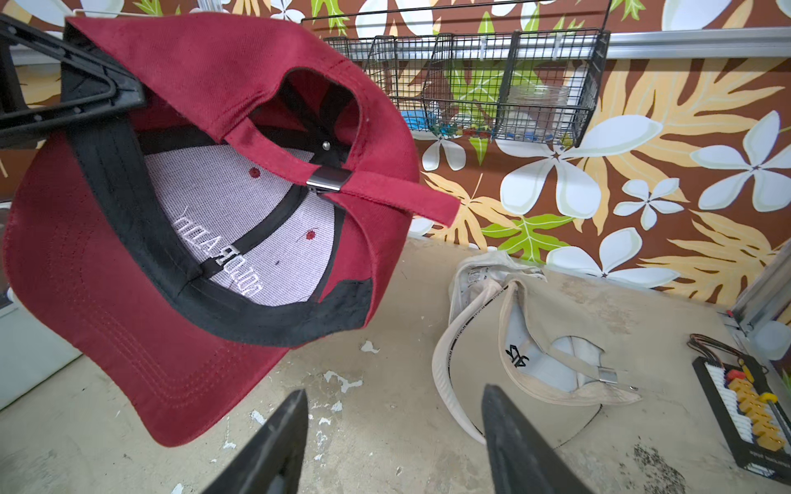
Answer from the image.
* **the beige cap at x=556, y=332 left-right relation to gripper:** right
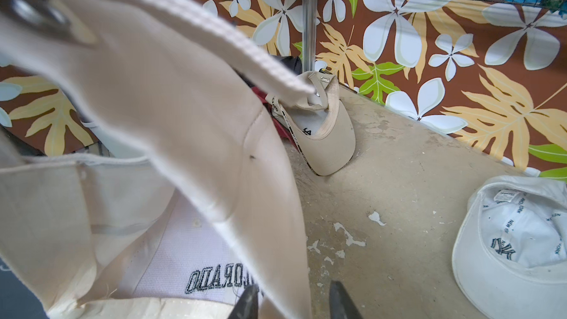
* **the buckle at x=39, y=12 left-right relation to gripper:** left
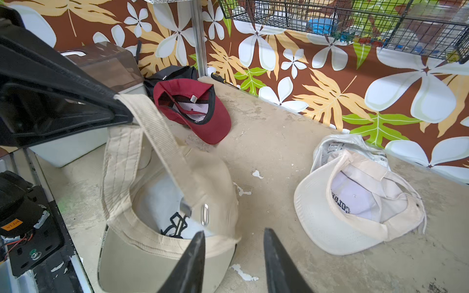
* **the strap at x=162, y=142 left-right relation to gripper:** left
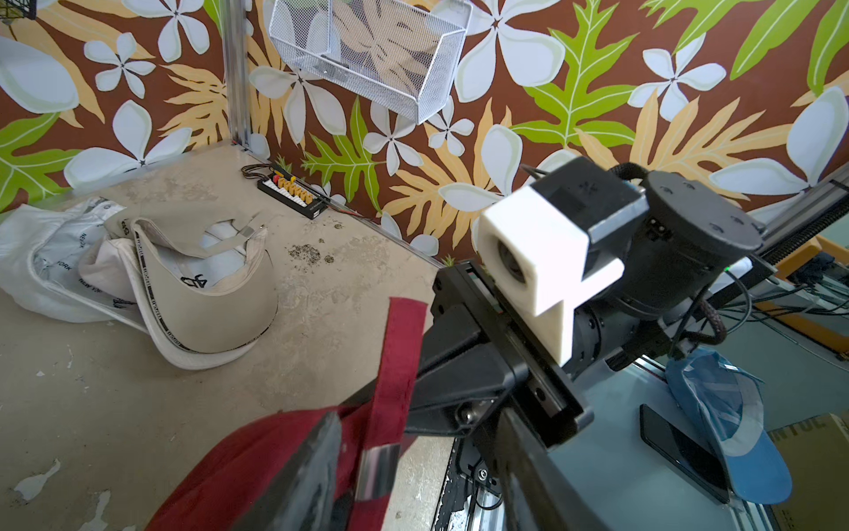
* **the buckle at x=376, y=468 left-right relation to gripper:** left
